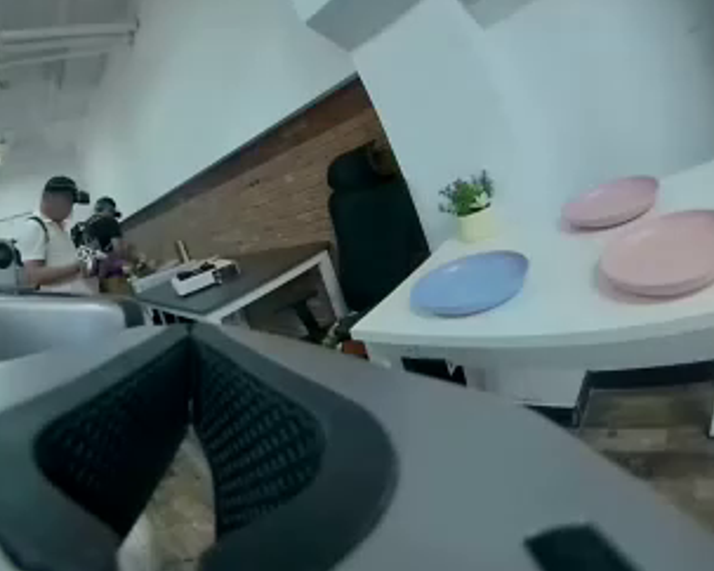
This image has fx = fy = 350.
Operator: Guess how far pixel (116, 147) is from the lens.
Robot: 302.5 centimetres
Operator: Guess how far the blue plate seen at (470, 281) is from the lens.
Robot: 88.5 centimetres
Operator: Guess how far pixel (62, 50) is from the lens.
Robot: 165.0 centimetres
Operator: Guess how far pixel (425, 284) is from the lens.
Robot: 91.3 centimetres
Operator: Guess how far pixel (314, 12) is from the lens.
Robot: 97.5 centimetres
